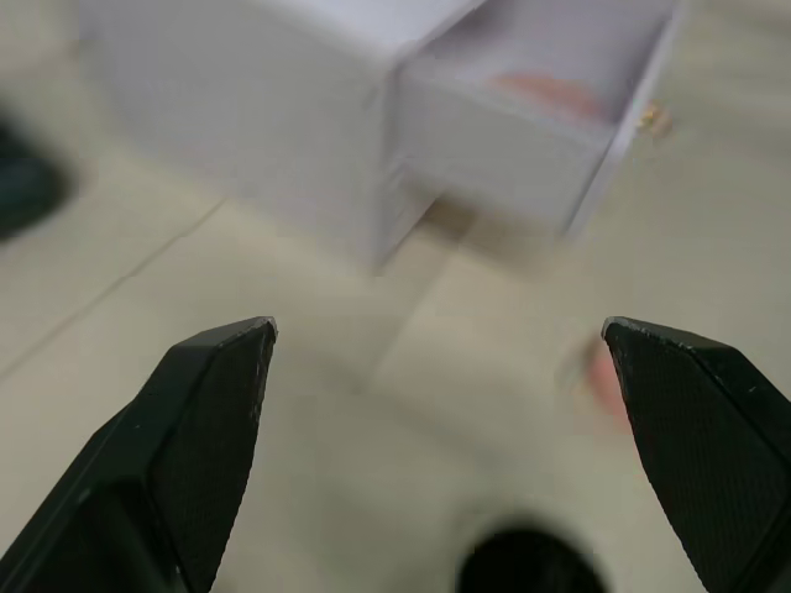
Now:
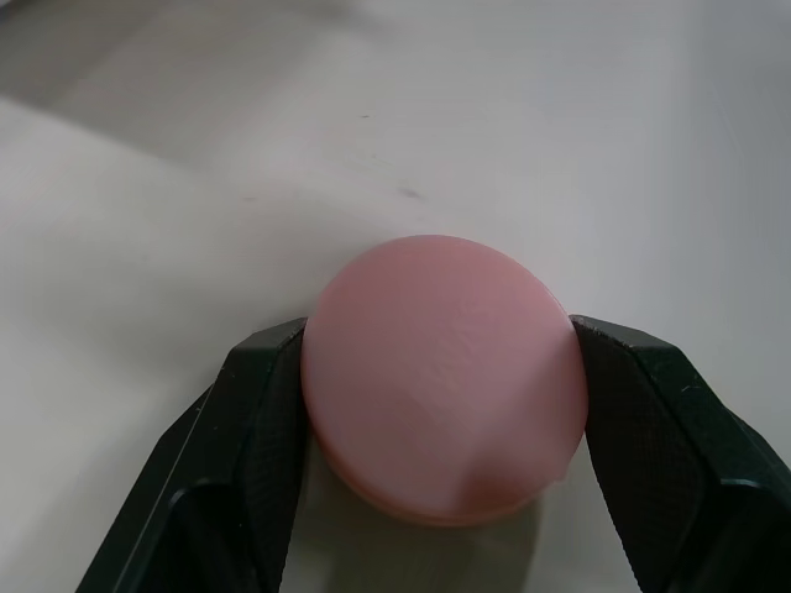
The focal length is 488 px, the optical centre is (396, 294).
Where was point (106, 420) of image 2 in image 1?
[517, 375]
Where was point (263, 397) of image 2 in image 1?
on the gripper
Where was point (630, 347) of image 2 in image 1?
on the gripper
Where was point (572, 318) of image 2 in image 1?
on the gripper
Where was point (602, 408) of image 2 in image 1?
on the gripper
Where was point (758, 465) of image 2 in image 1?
on the gripper
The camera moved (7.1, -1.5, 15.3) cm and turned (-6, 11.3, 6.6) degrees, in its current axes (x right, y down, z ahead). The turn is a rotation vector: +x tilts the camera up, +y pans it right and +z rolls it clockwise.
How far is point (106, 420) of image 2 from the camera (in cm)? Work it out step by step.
Same point in image 1: (517, 375)
Lens distortion: small
Corrected for the turn = (517, 375) rotated by (6, -11.3, -6.6) degrees = (423, 313)
Disparity in x = 423 − 106 = 317 px
Pixels from centre = 423 − 396 = 27 px
Depth = (focal length × move right − pixels from centre × move ahead) / disparity = (488 × 7.1 − 27 × 15.3) / 317 = (3464.8 − 413.1) / 317 = 3051.7 / 317 = 9.6 cm
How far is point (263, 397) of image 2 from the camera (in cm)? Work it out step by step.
Same point in image 1: it moves with the camera, so can't triangulate
Depth ≈ 6.7 cm
